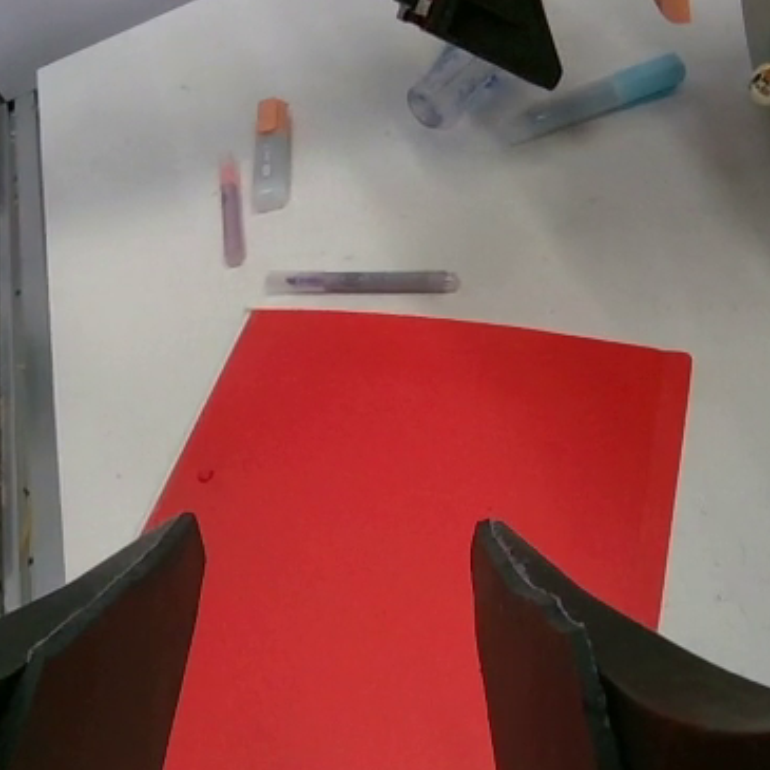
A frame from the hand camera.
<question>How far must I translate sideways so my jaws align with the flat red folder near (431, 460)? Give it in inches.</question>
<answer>right 1.4 inches</answer>
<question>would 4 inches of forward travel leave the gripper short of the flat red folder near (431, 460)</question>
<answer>yes</answer>
